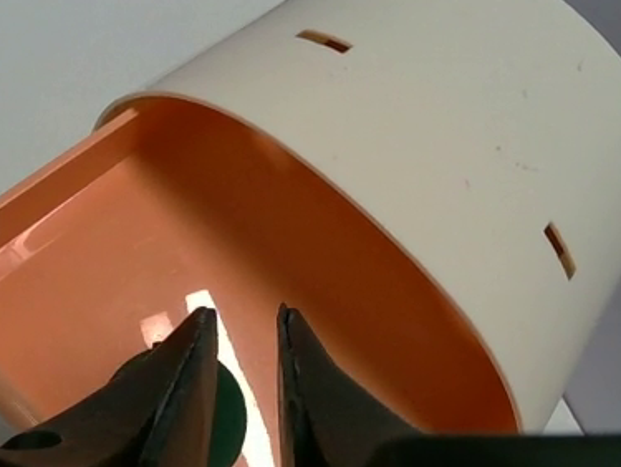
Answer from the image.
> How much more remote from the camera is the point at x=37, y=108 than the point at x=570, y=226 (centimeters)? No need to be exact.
22
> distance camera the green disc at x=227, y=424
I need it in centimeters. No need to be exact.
23
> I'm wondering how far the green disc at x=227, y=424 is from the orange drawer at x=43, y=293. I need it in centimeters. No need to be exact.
8
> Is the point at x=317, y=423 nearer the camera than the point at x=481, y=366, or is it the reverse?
point at x=317, y=423
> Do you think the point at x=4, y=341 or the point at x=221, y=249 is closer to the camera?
point at x=4, y=341
